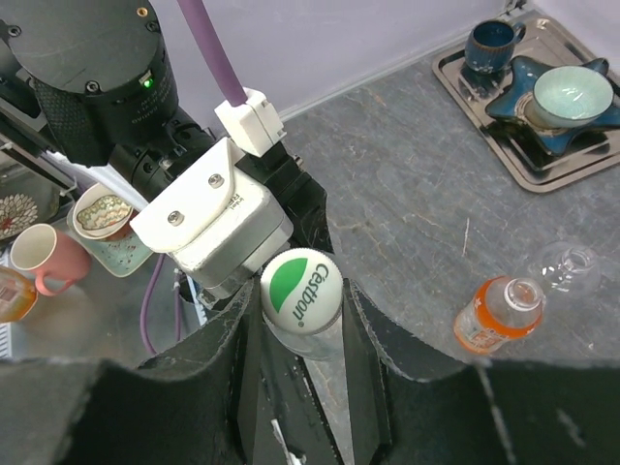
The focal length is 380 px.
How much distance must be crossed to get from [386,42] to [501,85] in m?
0.248

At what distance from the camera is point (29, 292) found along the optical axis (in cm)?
67.0

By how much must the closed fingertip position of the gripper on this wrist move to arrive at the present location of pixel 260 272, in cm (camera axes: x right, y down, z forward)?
(-1.7, -0.6, -0.2)

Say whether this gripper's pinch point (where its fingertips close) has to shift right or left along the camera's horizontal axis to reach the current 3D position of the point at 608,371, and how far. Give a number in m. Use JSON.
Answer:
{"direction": "right", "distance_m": 0.029}

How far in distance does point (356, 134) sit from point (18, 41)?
2.047 feet

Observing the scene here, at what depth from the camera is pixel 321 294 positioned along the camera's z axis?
0.133 metres

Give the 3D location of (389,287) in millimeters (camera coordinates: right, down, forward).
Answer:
(127, 84, 591)

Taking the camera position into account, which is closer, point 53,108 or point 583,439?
point 583,439

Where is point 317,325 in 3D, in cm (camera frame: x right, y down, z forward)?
(0.3, 3.2, 13.3)

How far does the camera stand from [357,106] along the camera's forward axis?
74.8 cm

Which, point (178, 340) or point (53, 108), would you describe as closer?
point (53, 108)

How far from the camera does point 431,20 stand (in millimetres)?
787

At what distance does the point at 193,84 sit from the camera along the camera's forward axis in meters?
0.698

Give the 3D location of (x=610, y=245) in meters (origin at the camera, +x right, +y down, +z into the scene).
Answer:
(0.449, 0.018, 0.556)

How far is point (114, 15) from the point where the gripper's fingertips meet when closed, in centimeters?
13.2

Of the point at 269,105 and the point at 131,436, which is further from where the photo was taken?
the point at 269,105

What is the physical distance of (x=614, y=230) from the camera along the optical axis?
1.848ft

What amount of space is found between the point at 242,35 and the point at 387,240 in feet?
1.423

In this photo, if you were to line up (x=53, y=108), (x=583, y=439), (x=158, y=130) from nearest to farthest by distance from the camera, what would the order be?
(x=583, y=439) < (x=53, y=108) < (x=158, y=130)

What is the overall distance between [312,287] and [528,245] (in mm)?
558

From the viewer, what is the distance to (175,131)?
0.214 meters

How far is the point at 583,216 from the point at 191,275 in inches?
25.55

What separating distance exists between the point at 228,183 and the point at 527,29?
85.5 cm

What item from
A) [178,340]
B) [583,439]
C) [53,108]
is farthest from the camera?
[178,340]

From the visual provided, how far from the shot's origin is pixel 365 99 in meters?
0.751

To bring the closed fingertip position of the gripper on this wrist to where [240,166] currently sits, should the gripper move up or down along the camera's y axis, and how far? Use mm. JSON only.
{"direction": "up", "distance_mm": 47}

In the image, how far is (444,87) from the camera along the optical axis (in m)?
0.728
